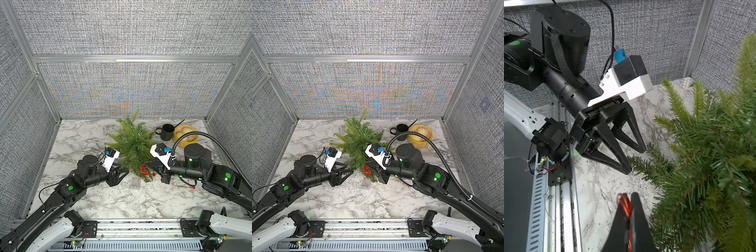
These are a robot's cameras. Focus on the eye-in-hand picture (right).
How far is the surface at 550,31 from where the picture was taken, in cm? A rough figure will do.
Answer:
17 centimetres
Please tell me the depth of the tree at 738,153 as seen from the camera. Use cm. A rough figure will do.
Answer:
17 centimetres
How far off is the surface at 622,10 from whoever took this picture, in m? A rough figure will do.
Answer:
0.57 metres
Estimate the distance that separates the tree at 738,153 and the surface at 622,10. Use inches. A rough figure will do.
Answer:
25 inches
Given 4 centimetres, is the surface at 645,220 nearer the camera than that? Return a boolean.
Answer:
false
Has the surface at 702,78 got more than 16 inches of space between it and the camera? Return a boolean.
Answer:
true
